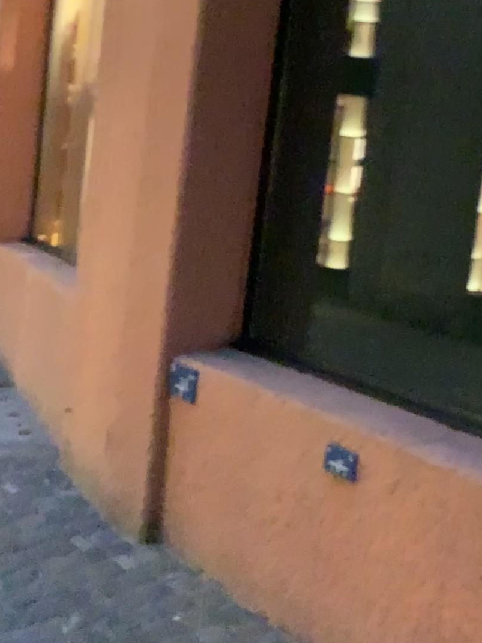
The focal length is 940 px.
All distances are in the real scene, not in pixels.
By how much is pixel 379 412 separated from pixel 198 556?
33.6 inches

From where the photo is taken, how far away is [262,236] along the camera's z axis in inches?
126

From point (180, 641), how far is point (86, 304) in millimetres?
1386

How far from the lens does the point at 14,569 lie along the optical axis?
294cm

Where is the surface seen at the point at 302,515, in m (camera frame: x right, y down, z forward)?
(0.17, 0.53, 2.61)

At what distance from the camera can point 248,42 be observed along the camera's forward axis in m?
3.06

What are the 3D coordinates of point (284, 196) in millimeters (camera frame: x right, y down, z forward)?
(146, -419, 3122)

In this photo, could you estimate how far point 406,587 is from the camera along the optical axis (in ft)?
7.57

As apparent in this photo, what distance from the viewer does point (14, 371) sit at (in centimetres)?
496

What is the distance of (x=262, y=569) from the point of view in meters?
2.77

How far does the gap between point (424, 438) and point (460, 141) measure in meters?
0.81

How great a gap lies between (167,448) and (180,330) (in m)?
0.39

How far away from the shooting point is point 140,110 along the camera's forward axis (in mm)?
3185

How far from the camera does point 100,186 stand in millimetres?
3401

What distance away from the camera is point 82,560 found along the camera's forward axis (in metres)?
3.03

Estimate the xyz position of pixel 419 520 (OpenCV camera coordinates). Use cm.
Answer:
(43, 47, 227)
